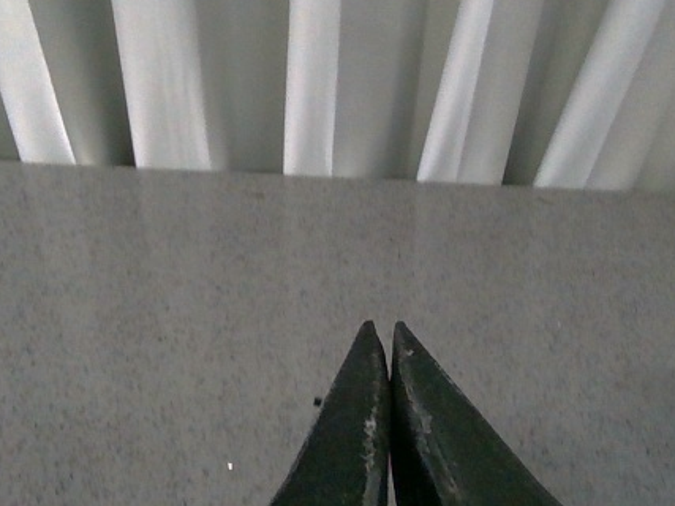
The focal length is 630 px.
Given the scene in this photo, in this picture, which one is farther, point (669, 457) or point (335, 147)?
point (335, 147)

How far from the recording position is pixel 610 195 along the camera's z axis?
653 millimetres

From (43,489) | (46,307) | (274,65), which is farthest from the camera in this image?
(274,65)

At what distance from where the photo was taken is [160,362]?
1.429 feet

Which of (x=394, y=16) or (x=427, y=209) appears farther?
(x=427, y=209)

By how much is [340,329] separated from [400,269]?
0.091 meters

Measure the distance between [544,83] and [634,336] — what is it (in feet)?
0.846

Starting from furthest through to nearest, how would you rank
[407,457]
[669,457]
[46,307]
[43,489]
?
[46,307], [669,457], [43,489], [407,457]

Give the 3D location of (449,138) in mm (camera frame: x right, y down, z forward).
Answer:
(110, -113, 620)

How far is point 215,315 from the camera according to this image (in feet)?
1.566

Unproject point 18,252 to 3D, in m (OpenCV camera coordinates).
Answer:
(-0.272, -0.001, 0.527)

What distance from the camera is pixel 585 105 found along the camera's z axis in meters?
0.584

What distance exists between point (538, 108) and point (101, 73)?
1.432 feet

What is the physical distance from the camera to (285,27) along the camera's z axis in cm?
57.6

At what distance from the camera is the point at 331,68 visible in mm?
564

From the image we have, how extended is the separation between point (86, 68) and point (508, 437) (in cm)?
49.6

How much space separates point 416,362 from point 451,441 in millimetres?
16

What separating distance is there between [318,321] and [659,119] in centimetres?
39.2

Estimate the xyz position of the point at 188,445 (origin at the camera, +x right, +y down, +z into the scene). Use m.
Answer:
(-0.090, 0.116, 0.387)

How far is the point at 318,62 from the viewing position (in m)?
0.561

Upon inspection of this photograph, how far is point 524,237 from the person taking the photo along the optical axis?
1.911 ft

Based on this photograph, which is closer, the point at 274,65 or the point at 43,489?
the point at 43,489

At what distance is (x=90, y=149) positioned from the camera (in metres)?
0.641
